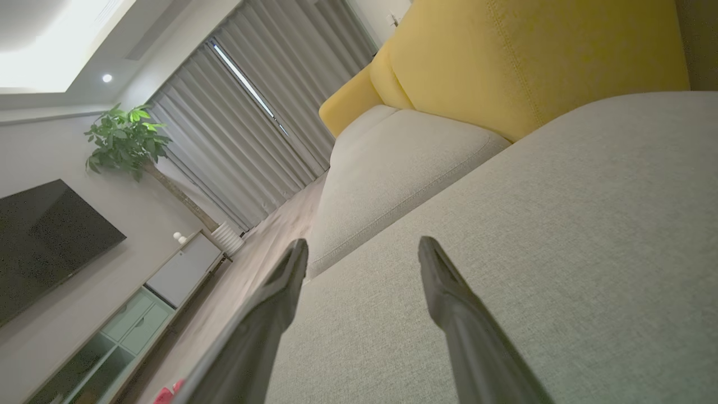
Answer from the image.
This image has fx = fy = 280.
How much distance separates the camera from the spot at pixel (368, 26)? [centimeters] 281.1cm
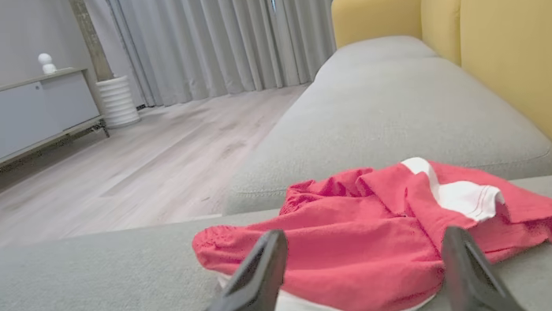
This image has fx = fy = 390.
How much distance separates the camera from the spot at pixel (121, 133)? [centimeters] 320.8cm
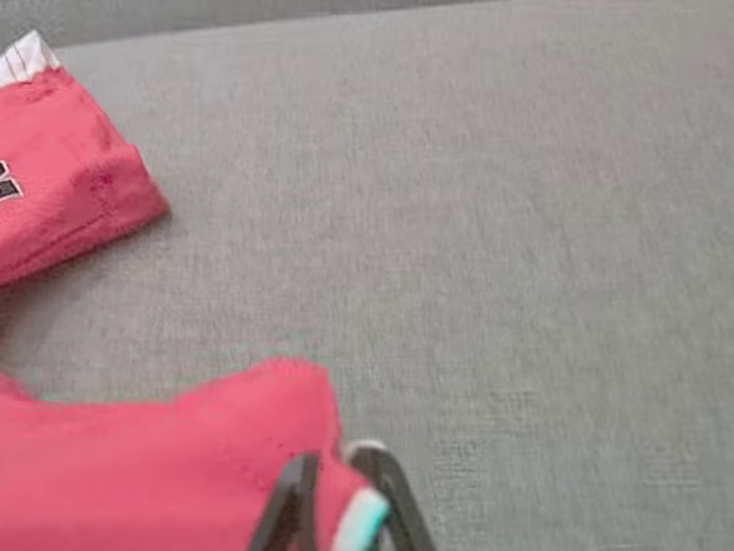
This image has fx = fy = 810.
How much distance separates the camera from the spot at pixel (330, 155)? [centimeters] 31.1cm
